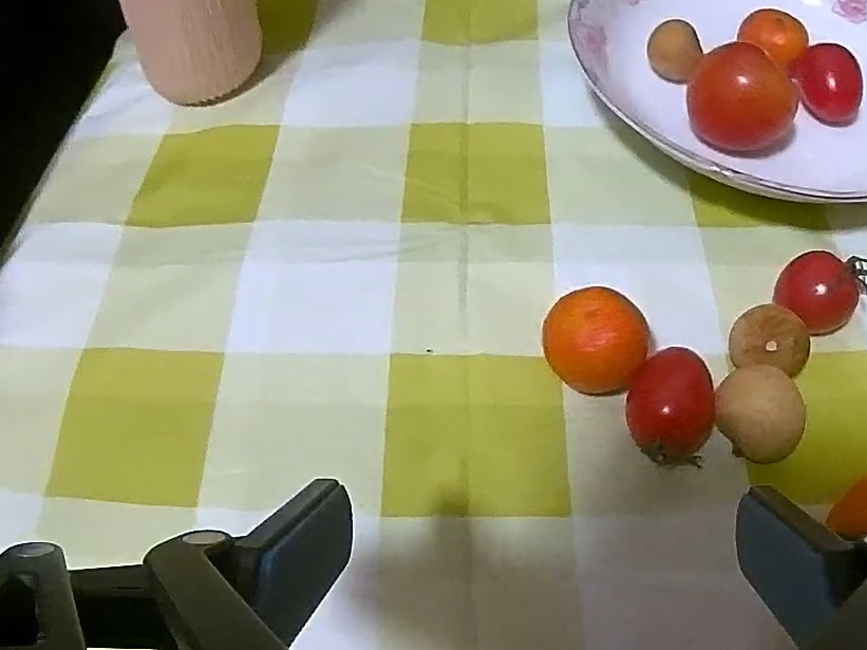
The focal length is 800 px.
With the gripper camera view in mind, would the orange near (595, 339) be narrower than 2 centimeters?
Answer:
No.
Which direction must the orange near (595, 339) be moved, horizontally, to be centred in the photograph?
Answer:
Left.
